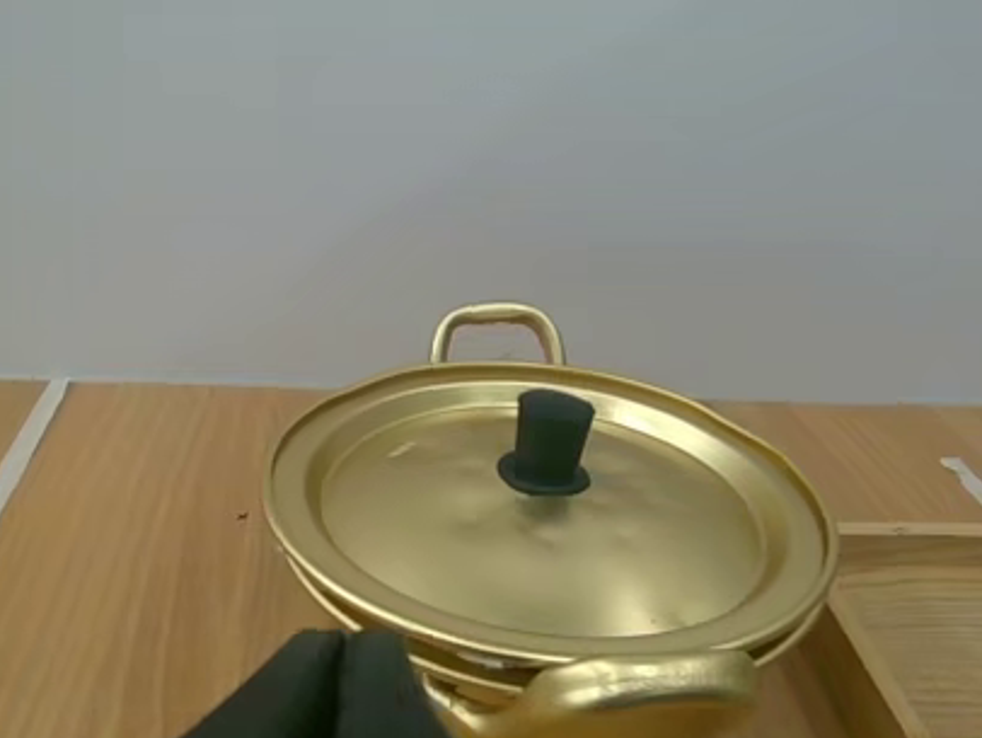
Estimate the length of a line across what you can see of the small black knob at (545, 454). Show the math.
Real span ≈ 3.1 cm
Edge pixels: (542, 495), (550, 389)
Span in the image = √((550 − 542)² + (495 − 389)²) = 106 px
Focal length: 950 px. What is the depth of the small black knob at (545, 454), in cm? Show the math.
Depth = focal length × real span ÷ span in the image = 950 × 3.1 ÷ 106 = 27.8 cm
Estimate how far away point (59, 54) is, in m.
0.40
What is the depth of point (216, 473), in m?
0.41
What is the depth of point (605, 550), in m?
0.26
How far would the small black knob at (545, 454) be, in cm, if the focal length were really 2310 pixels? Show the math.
Depth = focal length × real span ÷ span in the image = 2310 × 3.1 ÷ 106 = 67.6 cm
